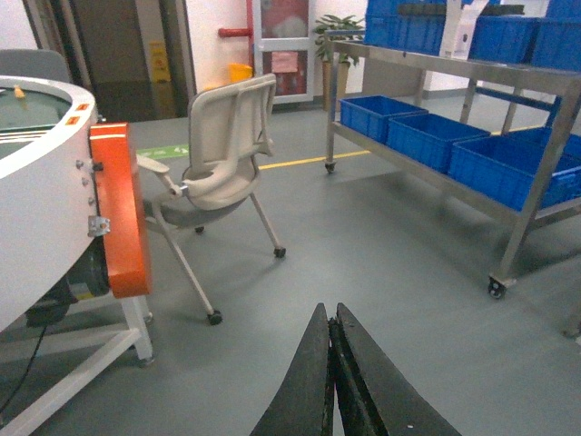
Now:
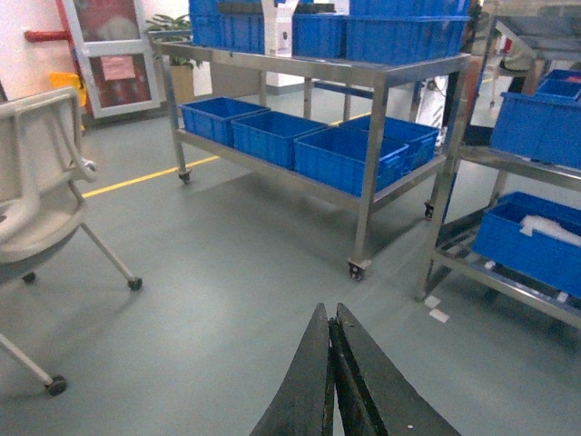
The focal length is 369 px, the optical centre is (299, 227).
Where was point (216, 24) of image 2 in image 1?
[391, 24]
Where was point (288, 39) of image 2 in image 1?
[467, 41]
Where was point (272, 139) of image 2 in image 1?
[430, 140]
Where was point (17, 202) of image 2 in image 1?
[223, 162]
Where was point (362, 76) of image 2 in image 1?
[553, 83]
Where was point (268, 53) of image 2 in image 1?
[443, 54]
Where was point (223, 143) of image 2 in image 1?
[376, 139]
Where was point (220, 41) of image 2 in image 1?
[392, 41]
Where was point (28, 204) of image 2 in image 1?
[230, 165]
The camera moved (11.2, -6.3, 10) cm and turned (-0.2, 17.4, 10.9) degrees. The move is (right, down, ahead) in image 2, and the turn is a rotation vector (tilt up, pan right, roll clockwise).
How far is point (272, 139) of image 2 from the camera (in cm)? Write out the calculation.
In image 1: (430, 140)
Lens distortion: small
With the camera's turn undone = (430, 140) rotated by (0.2, -17.4, -10.9) degrees = (296, 131)
Shift in x = 296 − 272 = 24 px
Pixels from centre = 296 − 299 = -3 px
Depth = (focal length × move right − pixels from centre × move ahead) / shift = (369 × 11.2 − (-3) × 10) / 24 = (4132.8 − (-30)) / 24 = 4162.8 / 24 = 173.5 cm
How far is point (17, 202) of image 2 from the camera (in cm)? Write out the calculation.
In image 1: (223, 162)
Lens distortion: small
With the camera's turn undone = (223, 162) rotated by (0.2, -17.4, -10.9) degrees = (82, 182)
Shift in x = 82 − 17 = 65 px
Pixels from centre = 82 − 299 = -217 px
Depth = (focal length × move right − pixels from centre × move ahead) / shift = (369 × 11.2 − (-217) × 10) / 65 = (4132.8 − (-2170)) / 65 = 6302.8 / 65 = 97.0 cm
